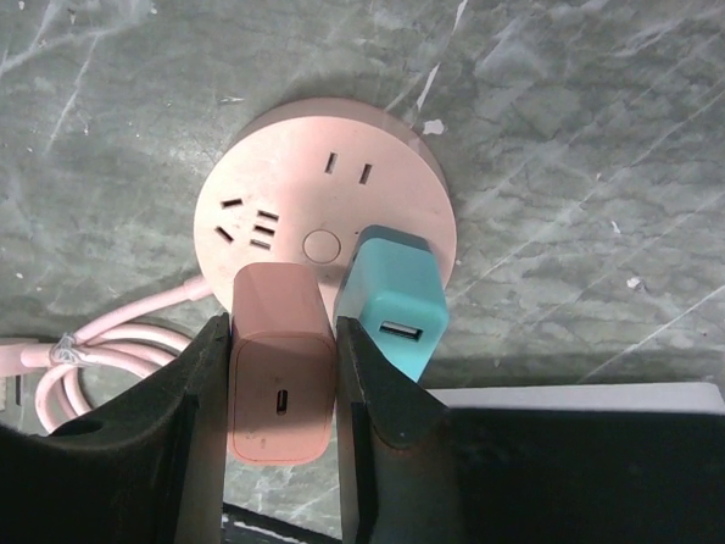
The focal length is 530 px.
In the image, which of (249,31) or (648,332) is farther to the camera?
(648,332)

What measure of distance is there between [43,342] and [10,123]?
0.384ft

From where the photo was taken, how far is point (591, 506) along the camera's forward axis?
0.032 m

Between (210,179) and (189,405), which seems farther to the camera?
(210,179)

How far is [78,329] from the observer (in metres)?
0.248

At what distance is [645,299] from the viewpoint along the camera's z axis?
24.3 centimetres

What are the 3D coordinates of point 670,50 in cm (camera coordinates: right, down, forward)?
(10.7, -7.8, 19.3)

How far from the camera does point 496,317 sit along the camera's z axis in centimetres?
25.0

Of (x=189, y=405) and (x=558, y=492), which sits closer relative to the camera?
(x=558, y=492)

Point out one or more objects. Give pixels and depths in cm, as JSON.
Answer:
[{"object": "round pink socket hub", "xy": [322, 198], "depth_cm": 19.2}, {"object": "teal plug", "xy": [392, 300], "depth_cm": 15.4}, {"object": "pink plug", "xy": [280, 367], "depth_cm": 12.9}]

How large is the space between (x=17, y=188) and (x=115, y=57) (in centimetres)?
8.0

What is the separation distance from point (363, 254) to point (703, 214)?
0.145 metres

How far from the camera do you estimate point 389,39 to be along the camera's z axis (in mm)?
192

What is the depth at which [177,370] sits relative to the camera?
0.099 metres

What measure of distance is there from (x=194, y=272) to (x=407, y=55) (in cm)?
13.3

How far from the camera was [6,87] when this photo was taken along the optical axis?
0.201 metres

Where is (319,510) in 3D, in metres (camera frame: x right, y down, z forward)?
(-0.027, 0.145, 0.322)

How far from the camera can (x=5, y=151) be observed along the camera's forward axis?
215 mm
